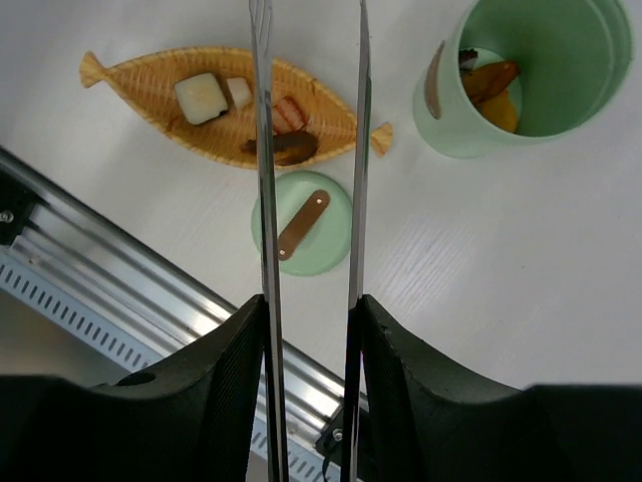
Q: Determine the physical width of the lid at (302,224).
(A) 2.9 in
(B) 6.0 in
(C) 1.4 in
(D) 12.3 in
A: A
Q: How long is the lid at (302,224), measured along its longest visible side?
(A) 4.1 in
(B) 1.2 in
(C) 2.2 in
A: A
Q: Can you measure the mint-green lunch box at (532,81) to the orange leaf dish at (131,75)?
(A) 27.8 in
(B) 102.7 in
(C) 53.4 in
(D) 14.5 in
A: D
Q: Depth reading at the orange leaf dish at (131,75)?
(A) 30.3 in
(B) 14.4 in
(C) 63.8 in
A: B
